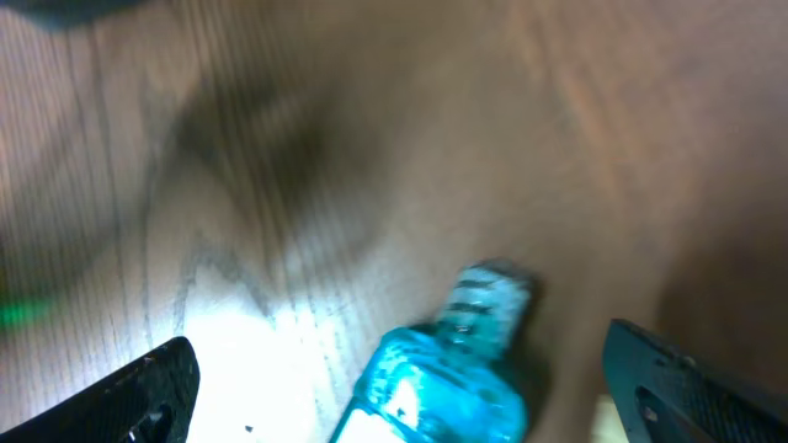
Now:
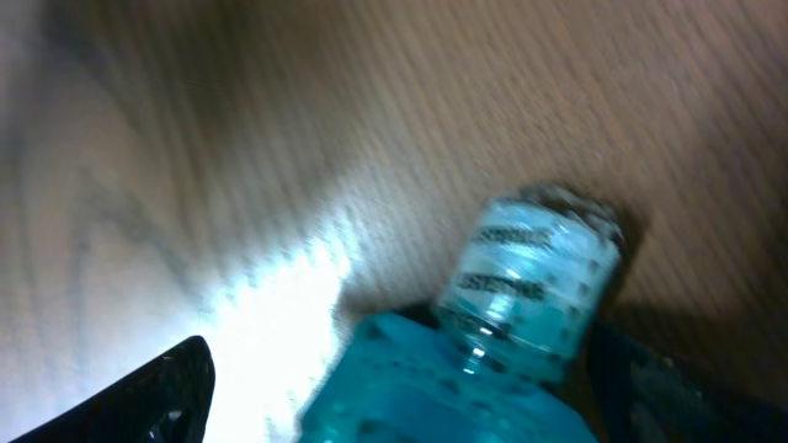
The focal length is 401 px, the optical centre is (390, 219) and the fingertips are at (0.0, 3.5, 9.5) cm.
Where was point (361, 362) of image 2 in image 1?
[396, 348]
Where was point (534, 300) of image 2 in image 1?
[485, 316]
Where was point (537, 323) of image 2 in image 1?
[486, 327]
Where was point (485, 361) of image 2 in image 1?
[459, 348]
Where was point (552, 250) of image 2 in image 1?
[494, 291]
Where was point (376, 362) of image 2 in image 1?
[405, 347]
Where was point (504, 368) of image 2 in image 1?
[469, 352]
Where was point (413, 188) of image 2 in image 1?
[419, 258]
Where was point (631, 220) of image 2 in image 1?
[538, 281]
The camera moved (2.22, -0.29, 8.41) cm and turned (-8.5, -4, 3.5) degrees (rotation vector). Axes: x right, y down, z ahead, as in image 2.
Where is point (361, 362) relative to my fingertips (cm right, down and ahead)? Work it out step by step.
Match in image 1: (396, 348)
Lens distortion: small
Corrected for the turn = (396, 348) rotated by (8.5, 4, -3.5) degrees = (429, 284)
Shift in y = 284 − 362 = -78 px
Pixels from centre = 284 − 219 = 65 px
Depth = (focal length × move down − pixels from centre × move ahead) / shift = (401 × (-0.29) − 65 × 8.41) / (-78) = (-116.29 − 546.65) / (-78) = -662.94 / (-78) = 8.5 cm
Right of the camera = (x − centre x) × depth / focal length = (361 − 390) × 8.5 / 401 = -0.6 cm
Down from the camera = (y − centre y) × depth / focal length = (362 − 219) × 8.5 / 401 = 3.0 cm
From the fingertips = (right, down, depth) − fingertips = (-0.6, 3.0, 8.5) − (0.0, 3.5, 9.5) = (-0.6, -0.5, -1.0) cm
Between the fingers? yes
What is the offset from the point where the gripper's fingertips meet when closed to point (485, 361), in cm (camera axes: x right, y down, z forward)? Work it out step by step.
Match in image 1: (459, 348)
Lens distortion: small
Corrected for the turn = (459, 348) rotated by (8.5, 4, -3.5) degrees = (491, 281)
Shift in y = 281 − 361 = -80 px
Pixels from centre = 281 − 219 = 62 px
Depth = (focal length × move down − pixels from centre × move ahead) / shift = (401 × (-0.29) − 62 × 8.41) / (-80) = (-116.29 − 521.42) / (-80) = -637.71 / (-80) = 8.0 cm
Right of the camera = (x − centre x) × depth / focal length = (485 − 390) × 8.0 / 401 = 1.9 cm
Down from the camera = (y − centre y) × depth / focal length = (361 − 219) × 8.0 / 401 = 2.8 cm
From the fingertips = (right, down, depth) − fingertips = (1.9, 2.8, 8.0) − (0.0, 3.5, 9.5) = (1.9, -0.7, -1.5) cm
Between the fingers? maybe
